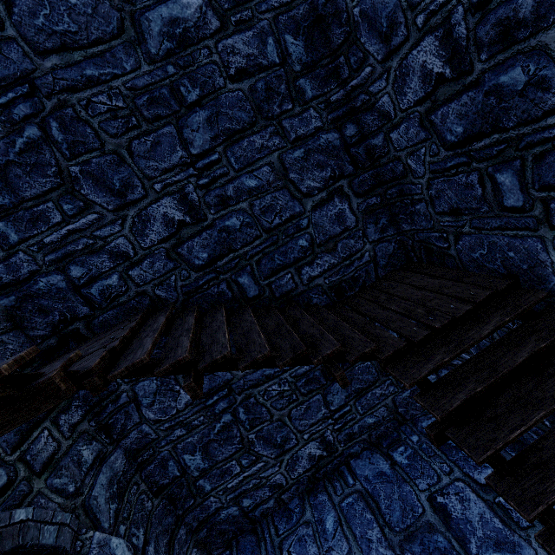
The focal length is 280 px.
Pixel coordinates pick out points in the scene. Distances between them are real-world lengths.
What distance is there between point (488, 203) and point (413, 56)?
1.89m

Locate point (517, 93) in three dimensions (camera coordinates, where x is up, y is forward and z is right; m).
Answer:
(1.64, 2.47, 2.13)

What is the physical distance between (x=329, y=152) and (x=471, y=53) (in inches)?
83.4

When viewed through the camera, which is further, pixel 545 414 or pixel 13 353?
pixel 13 353

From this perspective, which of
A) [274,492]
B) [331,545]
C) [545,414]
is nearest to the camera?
[545,414]

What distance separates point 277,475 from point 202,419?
1.94 meters

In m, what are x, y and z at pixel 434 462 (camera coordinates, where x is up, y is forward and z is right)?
(-3.28, 4.91, 2.77)

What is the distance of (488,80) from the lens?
2615 mm

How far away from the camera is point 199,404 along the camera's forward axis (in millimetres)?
4727

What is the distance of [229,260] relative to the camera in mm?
4434

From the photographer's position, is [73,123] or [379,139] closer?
[73,123]

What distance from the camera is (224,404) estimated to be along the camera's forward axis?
190 inches

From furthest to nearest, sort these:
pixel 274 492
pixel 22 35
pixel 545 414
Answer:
1. pixel 274 492
2. pixel 22 35
3. pixel 545 414

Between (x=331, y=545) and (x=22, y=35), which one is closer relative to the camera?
(x=22, y=35)

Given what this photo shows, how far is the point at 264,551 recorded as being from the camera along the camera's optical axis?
492 cm

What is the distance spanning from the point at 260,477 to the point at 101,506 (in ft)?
8.73

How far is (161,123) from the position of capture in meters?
3.91

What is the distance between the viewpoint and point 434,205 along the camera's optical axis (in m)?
4.00

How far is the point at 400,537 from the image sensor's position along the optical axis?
13.9 feet

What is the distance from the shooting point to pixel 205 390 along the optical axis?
4.71m

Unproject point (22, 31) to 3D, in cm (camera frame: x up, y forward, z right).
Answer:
(302, 341, -314)

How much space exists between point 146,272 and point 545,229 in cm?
491

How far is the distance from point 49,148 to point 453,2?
4.83 metres
